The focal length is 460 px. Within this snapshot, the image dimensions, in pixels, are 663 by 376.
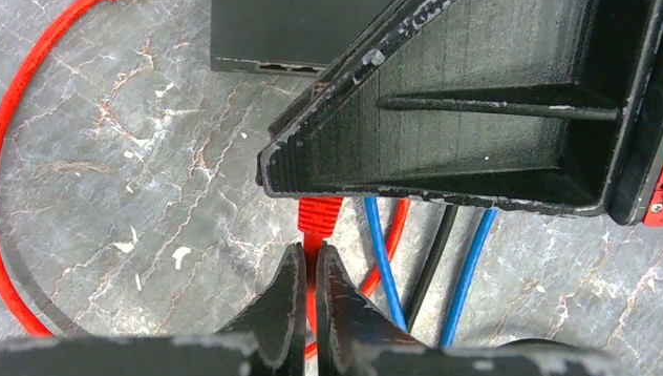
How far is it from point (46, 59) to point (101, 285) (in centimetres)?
10.3

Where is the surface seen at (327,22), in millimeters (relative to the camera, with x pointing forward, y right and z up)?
(203, -2, 73)

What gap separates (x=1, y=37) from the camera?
0.634 feet

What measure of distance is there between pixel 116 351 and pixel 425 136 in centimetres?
9.1

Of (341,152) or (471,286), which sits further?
(471,286)

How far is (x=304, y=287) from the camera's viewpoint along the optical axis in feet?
0.348

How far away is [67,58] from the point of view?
0.200 m

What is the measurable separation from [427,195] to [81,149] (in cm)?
16.3

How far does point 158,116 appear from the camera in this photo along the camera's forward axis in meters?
0.209

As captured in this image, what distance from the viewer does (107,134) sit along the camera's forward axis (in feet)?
0.669

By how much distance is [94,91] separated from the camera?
7.97 inches

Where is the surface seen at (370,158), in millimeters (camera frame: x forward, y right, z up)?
(114, 10, 7)

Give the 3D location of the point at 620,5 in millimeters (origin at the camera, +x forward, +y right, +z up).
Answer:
(90, 56, 35)

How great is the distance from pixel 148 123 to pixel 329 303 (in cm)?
15.1

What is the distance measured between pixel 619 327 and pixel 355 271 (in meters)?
0.173

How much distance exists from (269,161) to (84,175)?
0.129m

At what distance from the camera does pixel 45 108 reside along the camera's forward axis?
19.7cm

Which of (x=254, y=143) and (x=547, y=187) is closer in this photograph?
(x=547, y=187)

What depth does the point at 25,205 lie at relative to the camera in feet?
0.642

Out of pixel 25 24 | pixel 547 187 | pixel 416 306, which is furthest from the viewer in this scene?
pixel 416 306

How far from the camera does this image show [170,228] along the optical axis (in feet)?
0.692

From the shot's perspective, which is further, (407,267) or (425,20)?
(407,267)

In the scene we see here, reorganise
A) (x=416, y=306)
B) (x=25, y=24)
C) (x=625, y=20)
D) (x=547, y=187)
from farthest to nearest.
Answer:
(x=416, y=306), (x=25, y=24), (x=547, y=187), (x=625, y=20)
